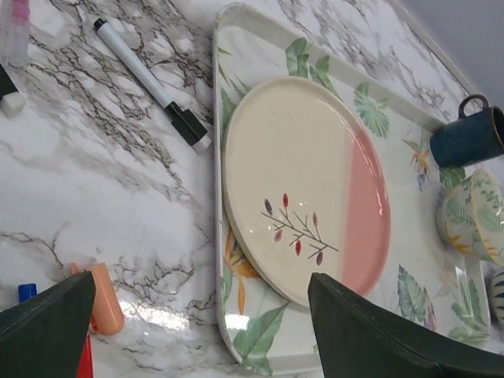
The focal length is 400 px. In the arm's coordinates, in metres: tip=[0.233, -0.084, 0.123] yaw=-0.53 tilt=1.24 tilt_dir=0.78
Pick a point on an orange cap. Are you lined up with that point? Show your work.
Orange cap: pixel (107, 312)
Where the gripper would land if it went straight down: (107, 304)
Gap right in the picture ~ 0.000 m
Gap up in the picture ~ -0.004 m
Picture right, in the arm's axes = (cos(yaw), sin(yaw)) = (cos(-0.53), sin(-0.53)) = (0.863, -0.506)
Picture up, in the arm's axes = (-sin(yaw), cos(yaw)) = (0.506, 0.863)
Move = gap right * picture right + gap up * picture up = 0.000 * (0.863, -0.506) + (-0.004) * (0.506, 0.863) = (-0.002, -0.003) m
Goal = tip + move = (0.233, -0.084) + (-0.002, -0.003) = (0.231, -0.087) m
Distance to move = sqrt((-0.002)**2 + (-0.003)**2) = 0.004 m
Lined up (within 0.02 m)? 0.004 < 0.02, so yes
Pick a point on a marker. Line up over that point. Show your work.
Marker: pixel (185, 122)
Where the gripper would land if it went straight down: (107, 304)
Gap right in the picture ~ 0.050 m
Gap up in the picture ~ 0.132 m
Picture right, in the arm's axes = (cos(yaw), sin(yaw)) = (cos(-0.53), sin(-0.53)) = (0.863, -0.506)
Picture up, in the arm's axes = (-sin(yaw), cos(yaw)) = (0.506, 0.863)
Move = gap right * picture right + gap up * picture up = 0.050 * (0.863, -0.506) + 0.132 * (0.506, 0.863) = (0.110, 0.089) m
Goal = tip + move = (0.233, -0.084) + (0.110, 0.089) = (0.343, 0.005) m
Distance to move = sqrt(0.110**2 + 0.089**2) = 0.141 m
Lined up already (within 0.02 m)? 0.141 >= 0.02, so no
